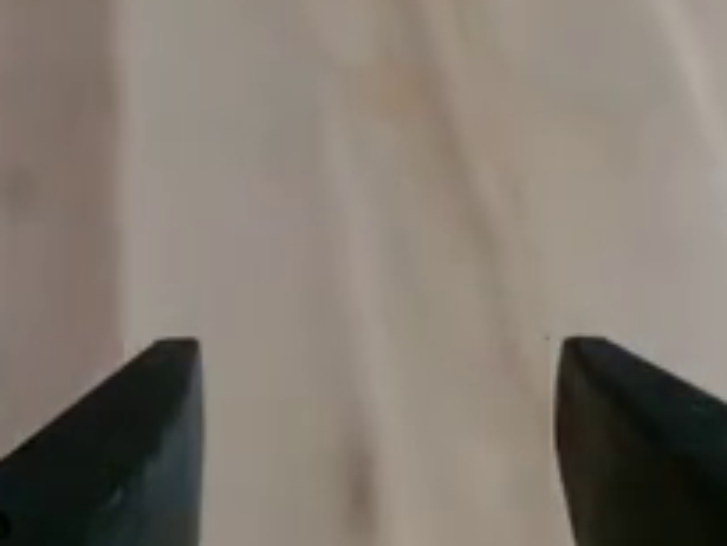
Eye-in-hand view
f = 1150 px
(1) What depth does the camera see the spot at pixel (473, 140) at? Reply in plain English.
Solution: From the look of it, the spot at pixel (473, 140) is 25.0 cm from the camera.
(2) Depth-wise, the spot at pixel (90, 111) or the spot at pixel (668, 23): which comes first? Reply in plain English.
Solution: In the comparison between the spot at pixel (90, 111) and the spot at pixel (668, 23), the closer to the camera is the spot at pixel (90, 111).
(3) Between the spot at pixel (175, 327) and the spot at pixel (182, 483), which is further from where the shot was taken? Reply in plain English.
Solution: Measured from the camera, the farther of the spot at pixel (182, 483) and the spot at pixel (175, 327) is the spot at pixel (175, 327).
